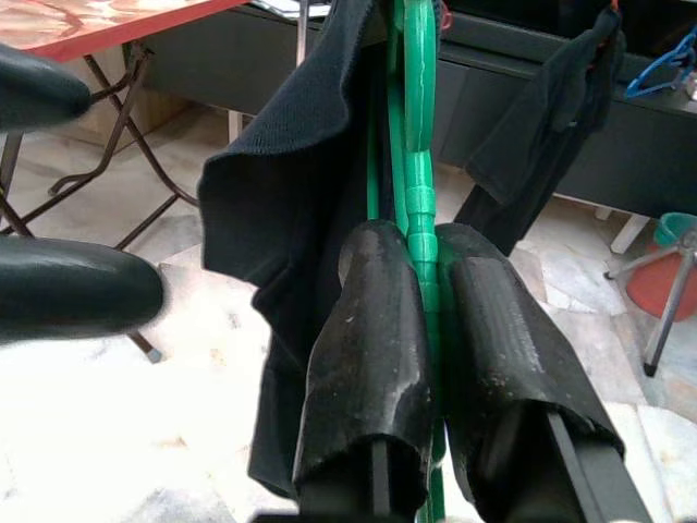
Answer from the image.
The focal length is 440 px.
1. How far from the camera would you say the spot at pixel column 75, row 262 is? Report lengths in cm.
9.6 centimeters
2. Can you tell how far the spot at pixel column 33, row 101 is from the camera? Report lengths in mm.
118 millimeters
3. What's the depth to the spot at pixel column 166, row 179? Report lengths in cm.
117.0 centimeters
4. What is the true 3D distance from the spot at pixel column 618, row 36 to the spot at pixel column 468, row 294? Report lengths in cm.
102.4 centimeters
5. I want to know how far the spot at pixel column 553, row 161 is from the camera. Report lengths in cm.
97.6 centimeters
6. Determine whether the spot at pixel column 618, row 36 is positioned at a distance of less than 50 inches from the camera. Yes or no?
yes
